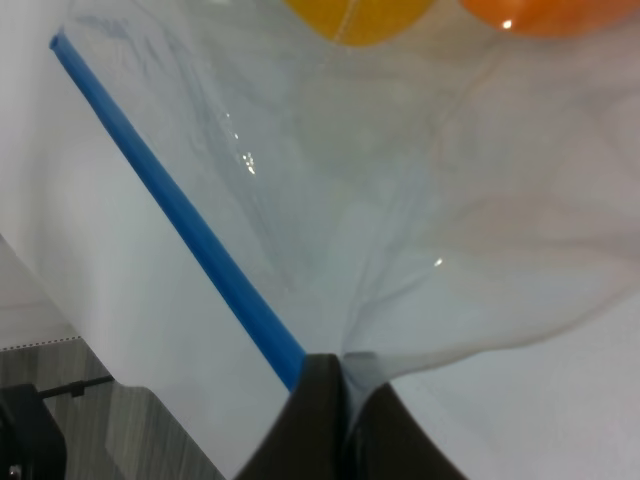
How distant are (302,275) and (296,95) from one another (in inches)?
3.65

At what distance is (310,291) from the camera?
1.004 feet

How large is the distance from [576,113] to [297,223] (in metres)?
0.15

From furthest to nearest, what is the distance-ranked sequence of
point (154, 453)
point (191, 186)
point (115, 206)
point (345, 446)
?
1. point (154, 453)
2. point (115, 206)
3. point (191, 186)
4. point (345, 446)

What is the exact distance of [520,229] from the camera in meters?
0.23

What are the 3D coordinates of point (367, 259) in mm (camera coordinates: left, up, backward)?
(-23, -7, -281)

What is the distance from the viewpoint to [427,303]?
26.0 cm

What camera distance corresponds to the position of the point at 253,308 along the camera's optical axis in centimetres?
33.3

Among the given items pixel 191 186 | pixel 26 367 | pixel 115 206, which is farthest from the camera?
pixel 26 367

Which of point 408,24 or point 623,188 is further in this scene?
point 408,24

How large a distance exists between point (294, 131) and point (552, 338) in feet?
0.54

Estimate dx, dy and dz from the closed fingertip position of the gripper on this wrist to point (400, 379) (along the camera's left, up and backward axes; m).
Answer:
(-0.032, -0.030, -0.149)

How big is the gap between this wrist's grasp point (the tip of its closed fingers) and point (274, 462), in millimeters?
41

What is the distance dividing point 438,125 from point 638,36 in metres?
0.08

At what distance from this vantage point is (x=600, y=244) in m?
0.20

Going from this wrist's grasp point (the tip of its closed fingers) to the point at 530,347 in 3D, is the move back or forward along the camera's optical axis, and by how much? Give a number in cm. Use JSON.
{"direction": "forward", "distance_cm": 10.3}

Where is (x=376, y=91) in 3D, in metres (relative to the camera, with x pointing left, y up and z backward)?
(-0.026, 0.069, -0.272)

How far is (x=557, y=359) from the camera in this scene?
8.44 inches

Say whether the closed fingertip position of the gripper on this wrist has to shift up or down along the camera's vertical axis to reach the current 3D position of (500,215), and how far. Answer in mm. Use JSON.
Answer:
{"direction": "up", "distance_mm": 42}

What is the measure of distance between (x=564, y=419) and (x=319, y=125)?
0.17 metres

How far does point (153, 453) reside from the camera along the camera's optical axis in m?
1.71

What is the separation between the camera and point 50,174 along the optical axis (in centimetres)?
52.6

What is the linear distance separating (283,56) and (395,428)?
0.26 metres

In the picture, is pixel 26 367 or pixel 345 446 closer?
pixel 345 446

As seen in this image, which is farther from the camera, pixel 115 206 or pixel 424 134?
pixel 115 206

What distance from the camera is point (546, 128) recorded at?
0.22 m

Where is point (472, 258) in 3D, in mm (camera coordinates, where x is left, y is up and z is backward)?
(-62, -6, -242)
